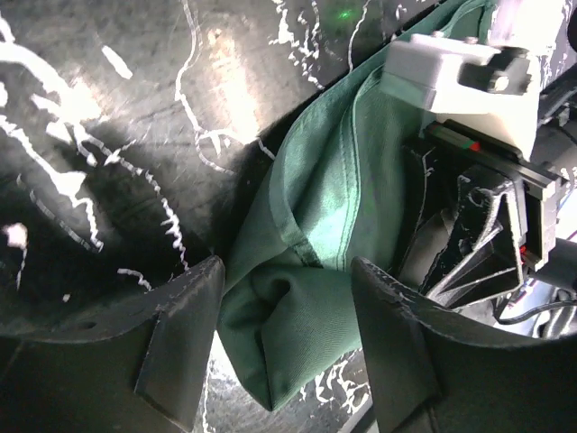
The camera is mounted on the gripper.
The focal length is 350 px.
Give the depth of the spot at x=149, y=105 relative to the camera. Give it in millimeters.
116 mm
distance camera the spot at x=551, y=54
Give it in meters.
0.342 m
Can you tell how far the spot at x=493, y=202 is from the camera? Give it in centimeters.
15.9 cm
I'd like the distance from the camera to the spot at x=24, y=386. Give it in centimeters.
4.1 cm
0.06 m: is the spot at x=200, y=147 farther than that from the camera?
yes
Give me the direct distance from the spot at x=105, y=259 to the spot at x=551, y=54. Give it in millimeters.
427 mm
